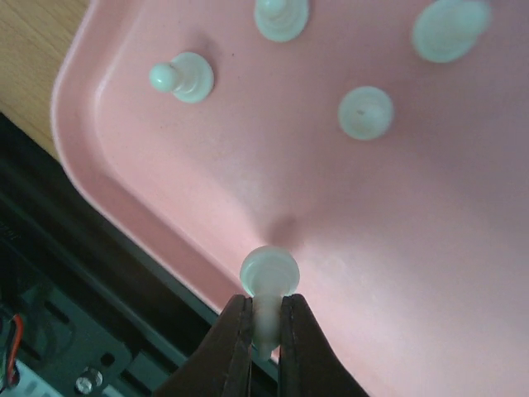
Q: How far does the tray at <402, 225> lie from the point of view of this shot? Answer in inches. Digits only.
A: 4.3
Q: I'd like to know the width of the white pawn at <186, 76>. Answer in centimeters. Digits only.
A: 1.5
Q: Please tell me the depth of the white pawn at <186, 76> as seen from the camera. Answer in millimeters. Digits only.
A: 102
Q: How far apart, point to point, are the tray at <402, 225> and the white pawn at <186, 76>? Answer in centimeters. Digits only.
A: 8.7
